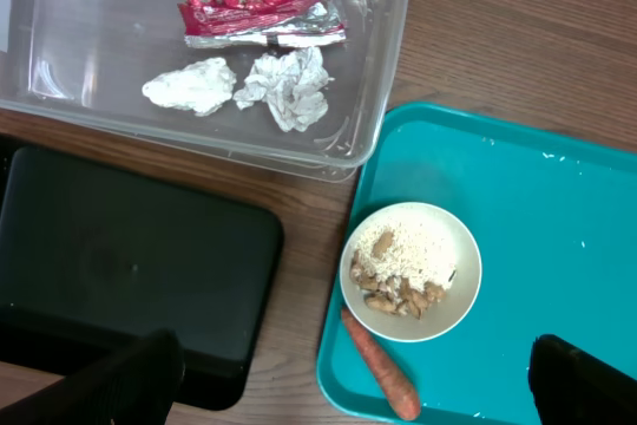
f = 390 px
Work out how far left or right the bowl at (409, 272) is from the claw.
right by 4.7cm
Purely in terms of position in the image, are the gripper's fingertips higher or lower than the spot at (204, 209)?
lower
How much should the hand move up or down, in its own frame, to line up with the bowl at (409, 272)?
down by 12.6cm
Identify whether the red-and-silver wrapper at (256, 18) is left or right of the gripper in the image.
left
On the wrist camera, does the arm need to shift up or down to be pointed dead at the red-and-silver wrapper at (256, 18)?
up
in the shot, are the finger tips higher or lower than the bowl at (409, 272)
lower
